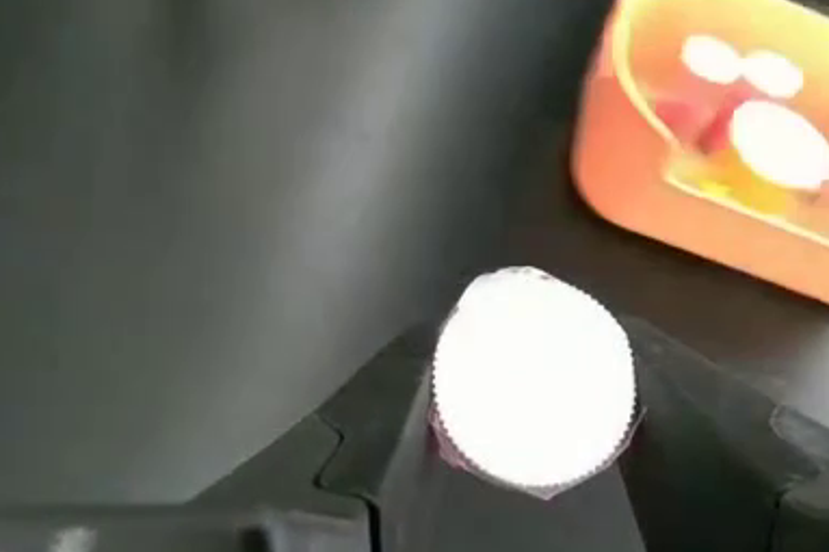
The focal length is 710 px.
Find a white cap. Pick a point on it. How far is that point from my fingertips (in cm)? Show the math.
Where the fingertips would meet: at (539, 354), depth ≈ 10.9 cm
White cap: at (533, 384), depth ≈ 8.2 cm
Ahead = object depth - fingertip depth = 8.2 - 10.9 = -2.7 cm
Right of the fingertips ≈ -0.3 cm
Down from the fingertips ≈ -0.1 cm
Straight-line distance = √(ahead² + right² + down²) = √((-2.7)² + (-0.3)² + (-0.1)²) = 2.7 cm
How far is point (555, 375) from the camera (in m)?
0.083
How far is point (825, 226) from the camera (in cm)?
38.7
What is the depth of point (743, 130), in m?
0.315
